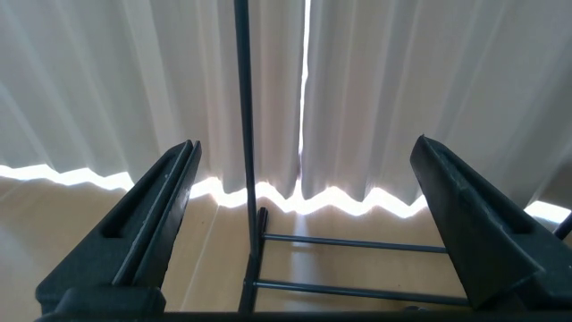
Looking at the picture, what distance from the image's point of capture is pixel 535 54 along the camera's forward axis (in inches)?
25.52

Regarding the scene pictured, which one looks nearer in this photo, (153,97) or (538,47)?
(538,47)

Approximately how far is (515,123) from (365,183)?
1.380 feet

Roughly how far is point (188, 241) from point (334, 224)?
424mm

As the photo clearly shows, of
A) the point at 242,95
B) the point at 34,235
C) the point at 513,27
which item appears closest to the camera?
the point at 242,95

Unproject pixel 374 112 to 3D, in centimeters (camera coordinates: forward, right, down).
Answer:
(76.8, 24.3, -13.0)

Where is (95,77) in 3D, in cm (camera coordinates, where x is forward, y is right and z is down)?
(80.1, -52.7, -23.5)

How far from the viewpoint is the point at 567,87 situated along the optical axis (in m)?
0.694

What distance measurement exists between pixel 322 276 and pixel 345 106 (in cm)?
45.2

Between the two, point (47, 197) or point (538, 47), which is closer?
point (538, 47)

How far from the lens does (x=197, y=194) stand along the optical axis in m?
0.937

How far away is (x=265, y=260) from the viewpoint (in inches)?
30.21

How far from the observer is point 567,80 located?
68.6 centimetres

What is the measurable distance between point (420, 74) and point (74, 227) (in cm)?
103.9

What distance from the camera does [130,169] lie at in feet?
3.208

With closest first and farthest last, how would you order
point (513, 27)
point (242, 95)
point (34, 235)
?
1. point (242, 95)
2. point (513, 27)
3. point (34, 235)

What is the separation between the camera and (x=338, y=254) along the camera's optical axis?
78.6 centimetres

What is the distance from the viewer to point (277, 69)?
74.5 cm

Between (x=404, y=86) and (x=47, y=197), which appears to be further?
(x=47, y=197)

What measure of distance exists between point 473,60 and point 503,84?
10.8 cm

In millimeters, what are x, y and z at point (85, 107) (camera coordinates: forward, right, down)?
(869, -602, -162)

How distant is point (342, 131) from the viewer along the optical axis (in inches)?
32.73

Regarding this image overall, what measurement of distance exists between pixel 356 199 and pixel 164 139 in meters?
0.644
